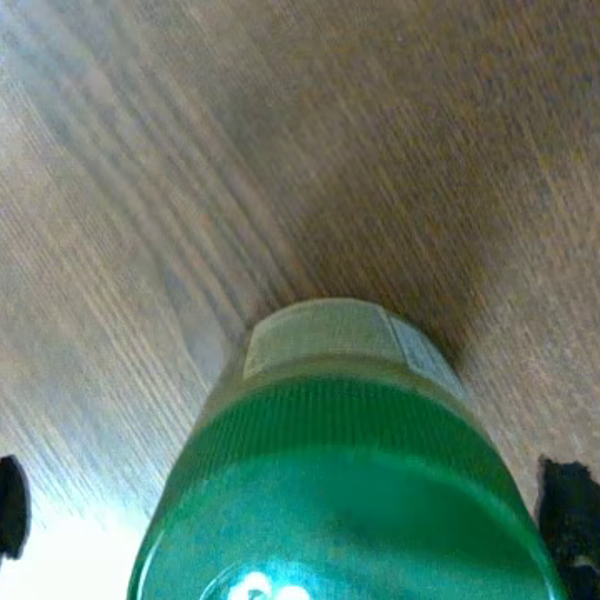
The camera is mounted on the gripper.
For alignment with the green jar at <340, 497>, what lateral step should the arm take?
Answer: 1.1 cm right
